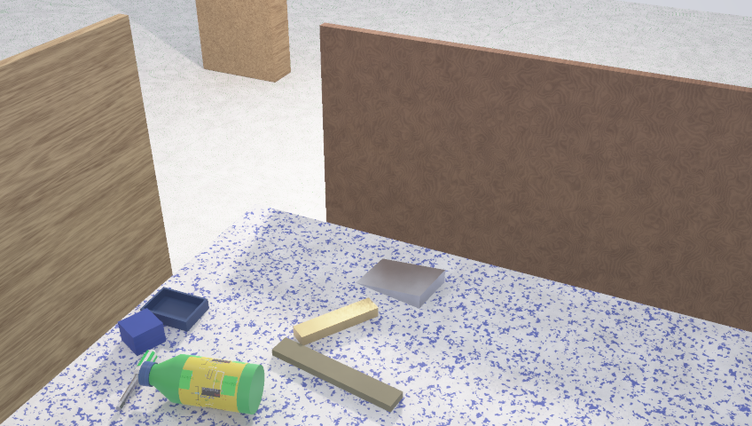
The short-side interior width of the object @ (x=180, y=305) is 5 cm.
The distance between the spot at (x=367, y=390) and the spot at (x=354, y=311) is 15 cm.
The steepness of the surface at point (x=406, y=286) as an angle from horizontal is 12 degrees.
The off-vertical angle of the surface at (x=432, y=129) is 0 degrees.
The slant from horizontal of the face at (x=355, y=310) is 0 degrees.
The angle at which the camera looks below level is 32 degrees.
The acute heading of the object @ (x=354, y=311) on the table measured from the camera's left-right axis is 32 degrees.
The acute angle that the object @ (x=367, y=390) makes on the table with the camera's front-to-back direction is 58 degrees.
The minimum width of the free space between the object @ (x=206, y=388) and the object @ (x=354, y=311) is 9 cm.
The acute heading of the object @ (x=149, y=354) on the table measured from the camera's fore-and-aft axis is 9 degrees.
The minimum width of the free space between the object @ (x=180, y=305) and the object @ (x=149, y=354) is 6 cm.
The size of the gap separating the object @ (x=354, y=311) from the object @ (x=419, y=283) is 4 cm.
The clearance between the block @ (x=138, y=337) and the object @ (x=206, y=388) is 6 cm.
